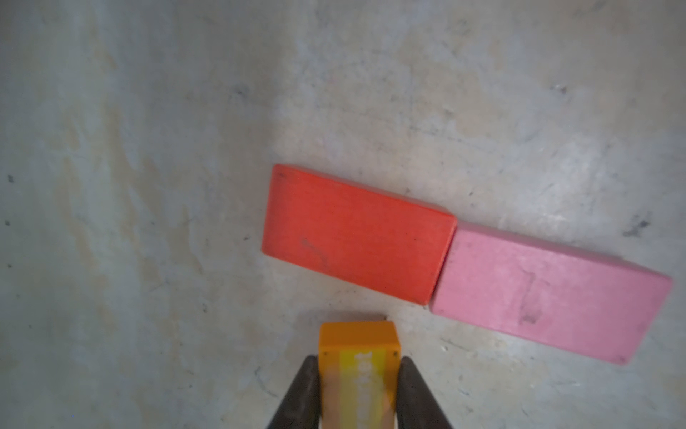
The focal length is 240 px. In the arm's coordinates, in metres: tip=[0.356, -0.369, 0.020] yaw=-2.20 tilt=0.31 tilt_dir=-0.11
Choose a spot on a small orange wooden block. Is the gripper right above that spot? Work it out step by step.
Small orange wooden block: pixel (358, 346)
Going straight down, the gripper lands at: (350, 360)
Offset right in the picture ≈ 0.005 m
Offset up in the picture ≈ 0.016 m
Picture right, in the arm's axes = (cos(yaw), sin(yaw)) = (cos(-2.20), sin(-2.20)) = (-0.589, -0.808)
Picture up, in the arm's axes = (-sin(yaw), cos(yaw)) = (0.808, -0.589)
Move = offset right · picture right + offset up · picture up = 0.005 · (-0.589, -0.808) + 0.016 · (0.808, -0.589) = (0.010, -0.013) m
New position = tip + move = (0.356, -0.369) + (0.010, -0.013) = (0.366, -0.382) m
Length of the move = √(0.010² + (-0.013)²) = 0.016 m
Lined up (within 0.02 m)? 0.016 < 0.02, so yes
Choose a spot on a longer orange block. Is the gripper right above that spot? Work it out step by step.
Longer orange block: pixel (372, 237)
Going straight down, the gripper lands at: (350, 360)
Offset right in the picture ≈ 0.009 m
Offset up in the picture ≈ 0.051 m
Picture right, in the arm's axes = (cos(yaw), sin(yaw)) = (cos(-2.20), sin(-2.20)) = (-0.589, -0.808)
Picture up, in the arm's axes = (-sin(yaw), cos(yaw)) = (0.808, -0.589)
Move = offset right · picture right + offset up · picture up = 0.009 · (-0.589, -0.808) + 0.051 · (0.808, -0.589) = (0.036, -0.037) m
New position = tip + move = (0.356, -0.369) + (0.036, -0.037) = (0.392, -0.406) m
Length of the move = √(0.036² + (-0.037)²) = 0.052 m
Lined up (within 0.02 m)? 0.052 ≥ 0.02, so no
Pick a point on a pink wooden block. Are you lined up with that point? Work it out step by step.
Pink wooden block: pixel (570, 298)
Going straight down, the gripper lands at: (350, 360)
Offset right in the picture ≈ 0.066 m
Offset up in the picture ≈ 0.035 m
Picture right, in the arm's axes = (cos(yaw), sin(yaw)) = (cos(-2.20), sin(-2.20)) = (-0.589, -0.808)
Picture up, in the arm's axes = (-sin(yaw), cos(yaw)) = (0.808, -0.589)
Move = offset right · picture right + offset up · picture up = 0.066 · (-0.589, -0.808) + 0.035 · (0.808, -0.589) = (-0.011, -0.074) m
New position = tip + move = (0.356, -0.369) + (-0.011, -0.074) = (0.345, -0.443) m
Length of the move = √((-0.011)² + (-0.074)²) = 0.075 m
Lined up (within 0.02 m)? 0.075 ≥ 0.02, so no
